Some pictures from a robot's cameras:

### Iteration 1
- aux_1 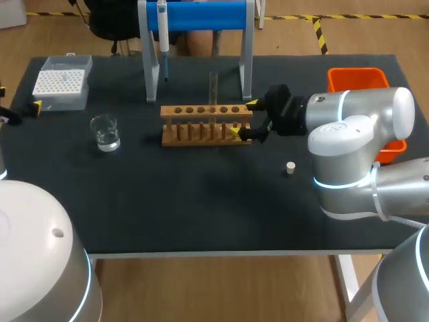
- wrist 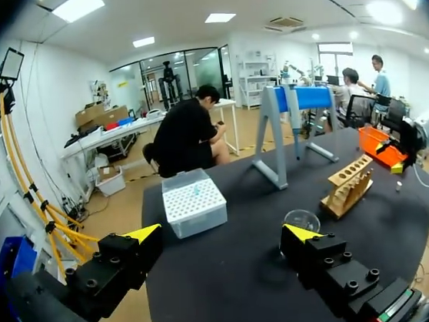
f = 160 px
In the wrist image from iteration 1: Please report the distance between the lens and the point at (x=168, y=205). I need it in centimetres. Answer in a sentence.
The point at (x=168, y=205) lies at roughly 34.5 cm from the camera.

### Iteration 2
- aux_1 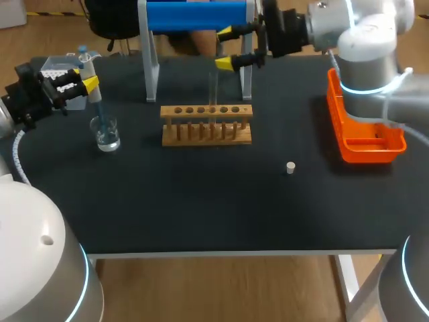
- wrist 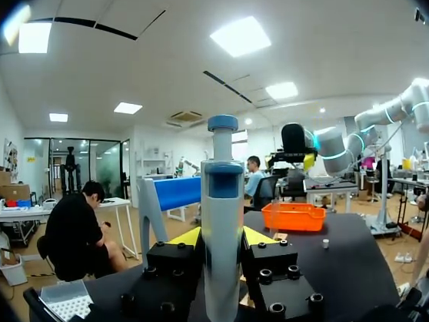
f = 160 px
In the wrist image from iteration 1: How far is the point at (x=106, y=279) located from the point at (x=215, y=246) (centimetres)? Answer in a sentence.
The estimated distance from the point at (x=215, y=246) to the point at (x=106, y=279) is 30.1 cm.
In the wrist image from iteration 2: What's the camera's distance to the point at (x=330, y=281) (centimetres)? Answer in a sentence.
The point at (x=330, y=281) is at a depth of 23.2 cm.

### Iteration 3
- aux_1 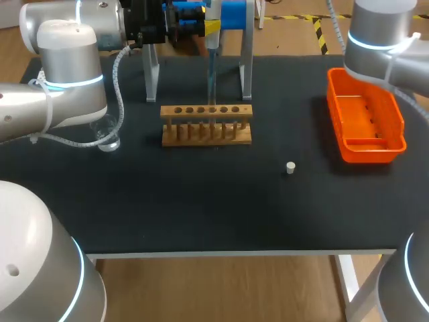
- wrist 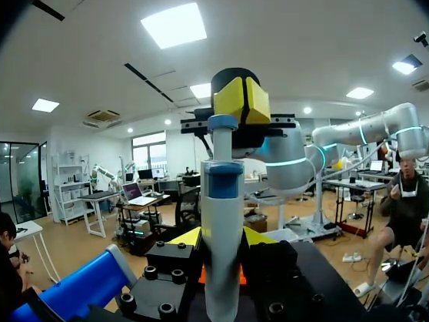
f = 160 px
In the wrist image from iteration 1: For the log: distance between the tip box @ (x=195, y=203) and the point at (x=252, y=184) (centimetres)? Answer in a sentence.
A string stretched from the tip box @ (x=195, y=203) to the point at (x=252, y=184) would measure 19.6 cm.
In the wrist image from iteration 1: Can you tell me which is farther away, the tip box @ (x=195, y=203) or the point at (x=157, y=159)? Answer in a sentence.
Seen from the camera, of the tip box @ (x=195, y=203) and the point at (x=157, y=159) the further one is the point at (x=157, y=159).
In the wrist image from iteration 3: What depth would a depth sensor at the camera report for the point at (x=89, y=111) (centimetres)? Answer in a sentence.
The distance between the camera and the point at (x=89, y=111) comes out to 280.4 cm.
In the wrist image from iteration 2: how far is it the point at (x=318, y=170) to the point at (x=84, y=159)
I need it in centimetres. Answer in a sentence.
Measured in 3D, the distance from the point at (x=318, y=170) to the point at (x=84, y=159) is 776.4 cm.
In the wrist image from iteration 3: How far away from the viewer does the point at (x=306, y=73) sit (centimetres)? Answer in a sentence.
From the lens, the point at (x=306, y=73) is about 229.7 cm away.
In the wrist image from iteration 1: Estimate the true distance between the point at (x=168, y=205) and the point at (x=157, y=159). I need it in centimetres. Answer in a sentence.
The vector from the point at (x=168, y=205) to the point at (x=157, y=159) has a length of 107.0 cm.
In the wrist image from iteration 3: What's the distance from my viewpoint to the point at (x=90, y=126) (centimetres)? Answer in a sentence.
From the lens, the point at (x=90, y=126) is about 348.3 cm away.
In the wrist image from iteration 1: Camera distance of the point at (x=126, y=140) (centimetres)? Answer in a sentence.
The distance from the camera to the point at (x=126, y=140) is 299.4 cm.
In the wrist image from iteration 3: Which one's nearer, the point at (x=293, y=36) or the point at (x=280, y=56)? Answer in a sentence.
Of the point at (x=293, y=36) and the point at (x=280, y=56), nearest the camera position is the point at (x=293, y=36).
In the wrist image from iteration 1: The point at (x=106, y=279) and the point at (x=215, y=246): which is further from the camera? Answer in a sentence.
Looking at the point at (x=106, y=279) and the point at (x=215, y=246), the one further back is the point at (x=215, y=246).
